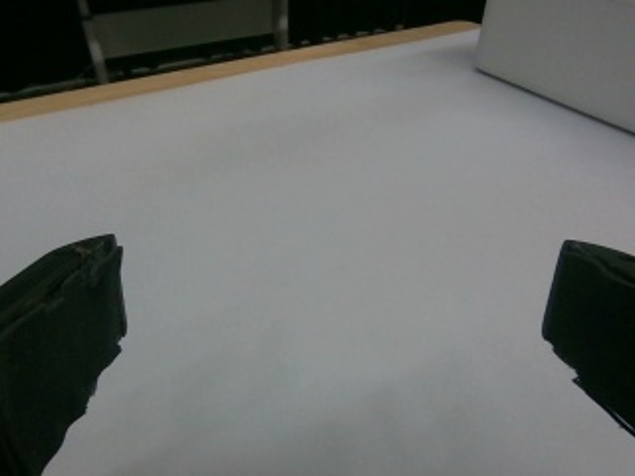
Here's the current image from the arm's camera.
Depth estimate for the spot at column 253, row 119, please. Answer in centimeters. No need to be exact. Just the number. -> 37
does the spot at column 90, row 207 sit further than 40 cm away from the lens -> No.
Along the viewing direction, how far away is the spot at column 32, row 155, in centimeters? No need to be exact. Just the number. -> 31
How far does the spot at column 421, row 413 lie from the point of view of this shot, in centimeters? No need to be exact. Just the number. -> 18
